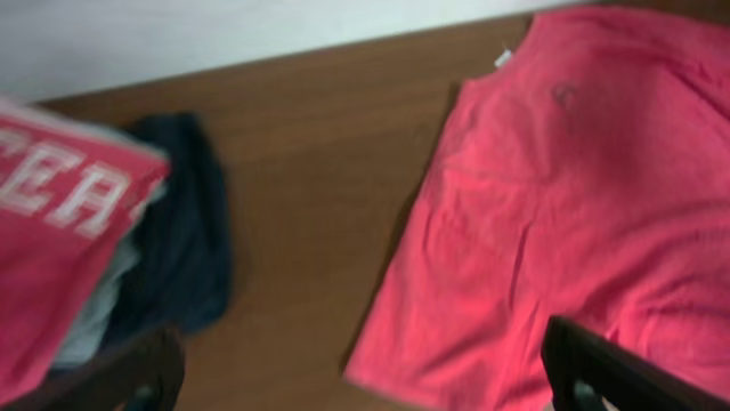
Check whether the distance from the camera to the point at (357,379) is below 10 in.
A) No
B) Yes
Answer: A) No
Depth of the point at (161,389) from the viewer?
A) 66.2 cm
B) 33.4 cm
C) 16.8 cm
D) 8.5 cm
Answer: D) 8.5 cm
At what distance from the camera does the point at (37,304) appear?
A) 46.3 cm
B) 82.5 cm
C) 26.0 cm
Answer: C) 26.0 cm
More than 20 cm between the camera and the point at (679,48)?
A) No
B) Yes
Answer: B) Yes
